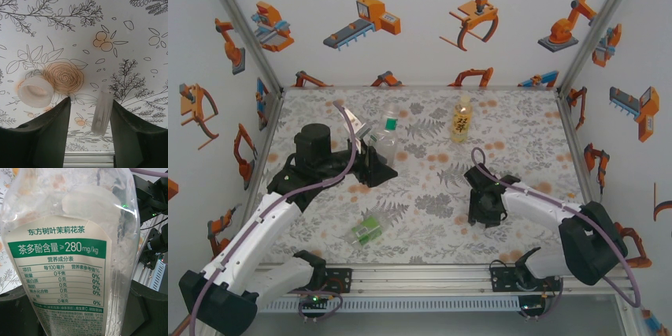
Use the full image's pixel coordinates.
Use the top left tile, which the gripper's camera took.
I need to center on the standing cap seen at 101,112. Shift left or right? right
